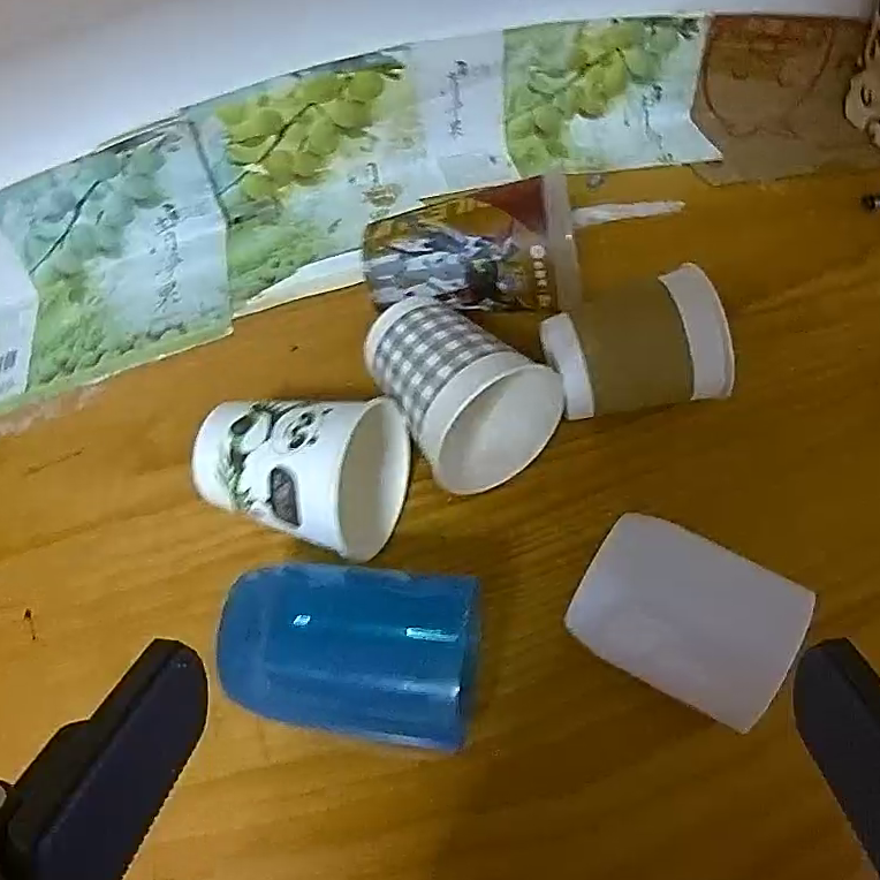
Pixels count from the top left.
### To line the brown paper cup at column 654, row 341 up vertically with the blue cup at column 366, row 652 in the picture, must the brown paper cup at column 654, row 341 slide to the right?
no

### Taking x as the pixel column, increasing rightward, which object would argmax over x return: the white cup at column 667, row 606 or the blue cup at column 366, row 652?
the white cup

